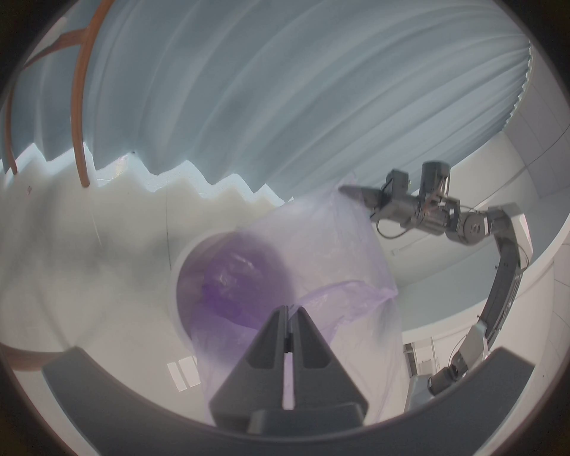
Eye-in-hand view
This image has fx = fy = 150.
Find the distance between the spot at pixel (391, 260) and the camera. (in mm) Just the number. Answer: 1747
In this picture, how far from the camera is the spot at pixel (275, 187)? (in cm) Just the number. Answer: 73.9
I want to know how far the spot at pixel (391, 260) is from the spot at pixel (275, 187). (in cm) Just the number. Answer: 187.9
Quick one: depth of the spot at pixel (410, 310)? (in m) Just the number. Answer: 1.021
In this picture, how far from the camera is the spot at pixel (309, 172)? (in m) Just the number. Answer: 0.686
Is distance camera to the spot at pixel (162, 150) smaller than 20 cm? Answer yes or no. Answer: No
